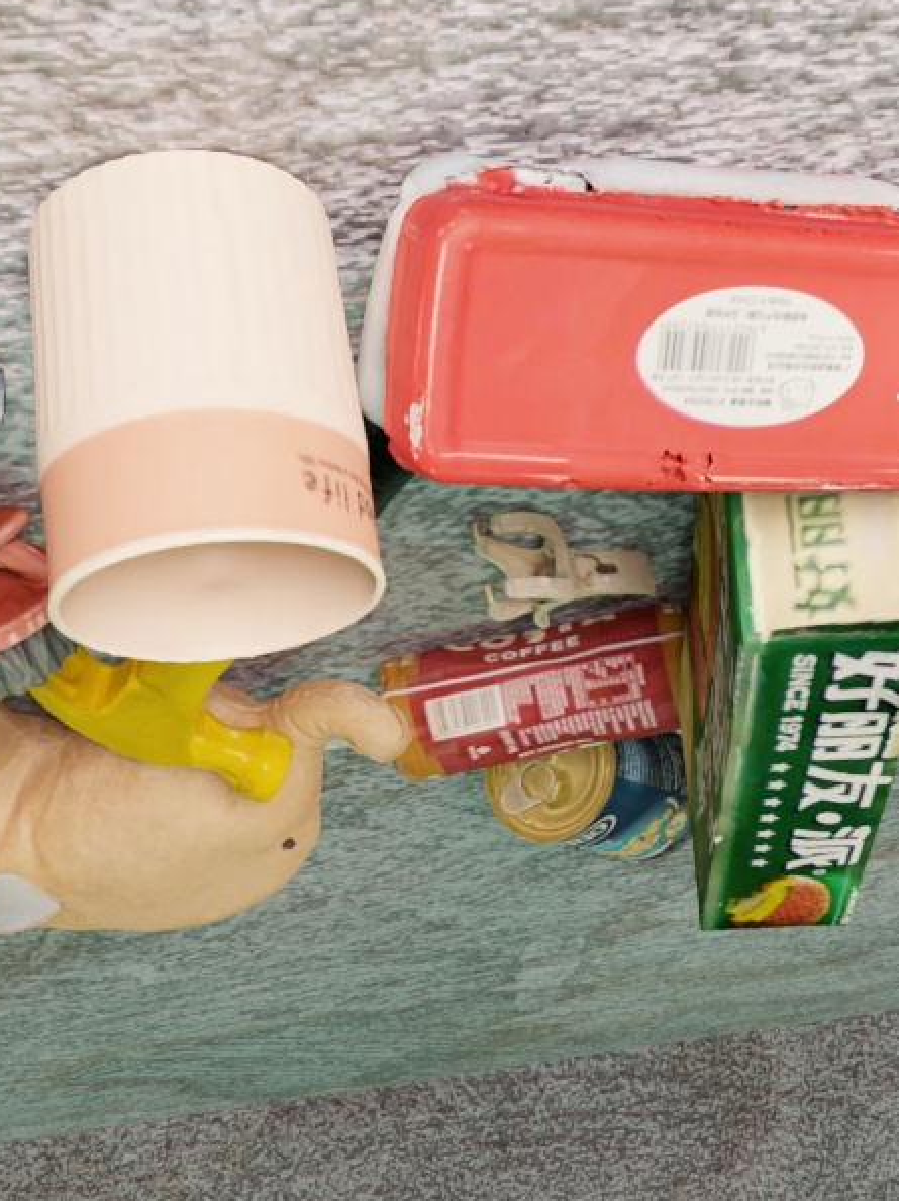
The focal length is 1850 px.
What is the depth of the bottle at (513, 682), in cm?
82.9
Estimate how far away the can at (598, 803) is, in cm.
96.8
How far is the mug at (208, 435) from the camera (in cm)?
48.6
